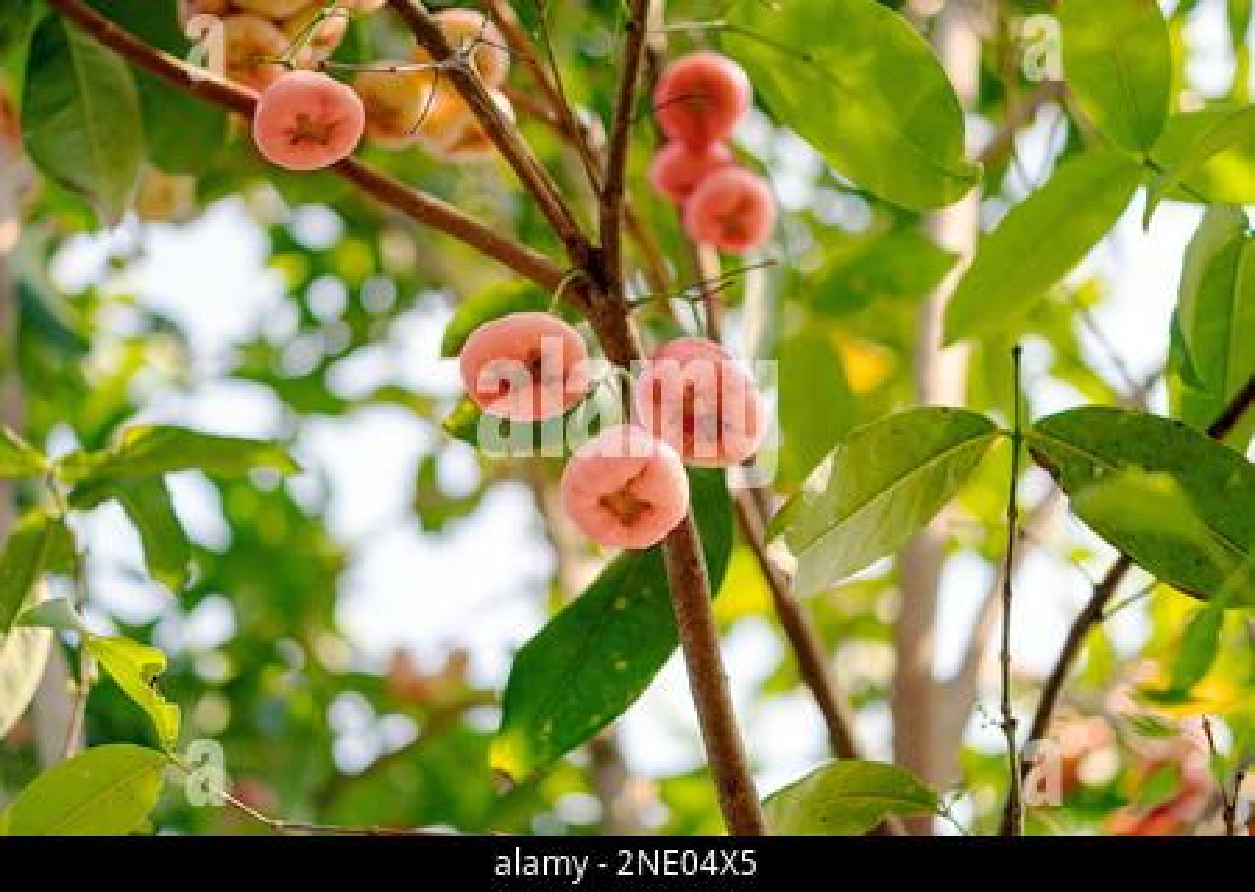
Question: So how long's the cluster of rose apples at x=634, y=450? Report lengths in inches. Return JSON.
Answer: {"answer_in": 3.7}

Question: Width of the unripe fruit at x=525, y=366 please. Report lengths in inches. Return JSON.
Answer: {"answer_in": 1.6}

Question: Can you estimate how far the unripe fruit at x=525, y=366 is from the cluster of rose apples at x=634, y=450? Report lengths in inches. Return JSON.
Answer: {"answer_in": 1.9}

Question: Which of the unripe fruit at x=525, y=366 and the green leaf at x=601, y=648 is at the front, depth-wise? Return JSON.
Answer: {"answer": "unripe fruit"}

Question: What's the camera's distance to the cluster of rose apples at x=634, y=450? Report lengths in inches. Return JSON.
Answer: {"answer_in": 35.6}

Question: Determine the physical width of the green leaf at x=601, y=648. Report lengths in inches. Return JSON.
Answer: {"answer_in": 1.7}

